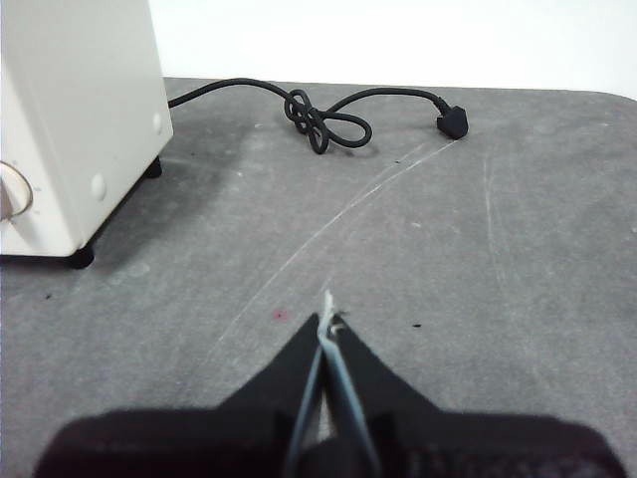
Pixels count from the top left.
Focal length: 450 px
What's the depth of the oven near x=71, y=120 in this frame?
Close to 276 mm.
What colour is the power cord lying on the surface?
The power cord is black.
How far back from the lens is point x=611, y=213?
Estimated at 402 mm.
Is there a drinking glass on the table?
No, there is no drinking glass on the table.
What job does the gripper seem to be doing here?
It isn't clear what the task is, but the gripper is facing a corded appliance and its loose cable and plug.
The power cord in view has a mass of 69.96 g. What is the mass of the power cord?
69.96 g
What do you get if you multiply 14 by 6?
Multiplying 14 by 6 gives 84.
